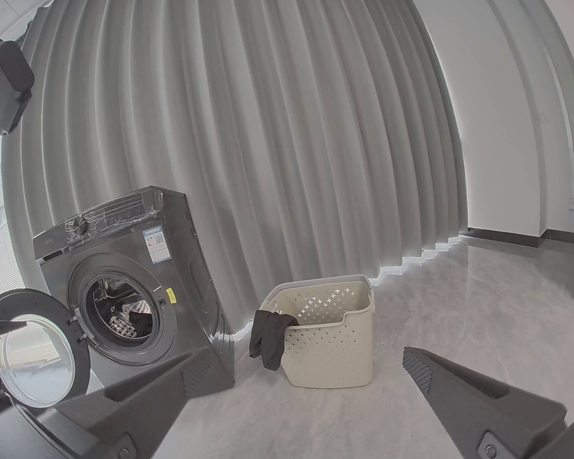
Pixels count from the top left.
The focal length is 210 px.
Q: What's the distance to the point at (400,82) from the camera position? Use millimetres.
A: 1280 millimetres
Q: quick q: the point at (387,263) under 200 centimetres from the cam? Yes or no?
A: Yes
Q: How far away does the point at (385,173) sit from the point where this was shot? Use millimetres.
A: 1308 millimetres
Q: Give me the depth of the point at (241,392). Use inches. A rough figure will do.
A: 28 inches
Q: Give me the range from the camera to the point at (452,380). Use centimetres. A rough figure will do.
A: 5 centimetres
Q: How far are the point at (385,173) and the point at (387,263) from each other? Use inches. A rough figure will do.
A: 26 inches
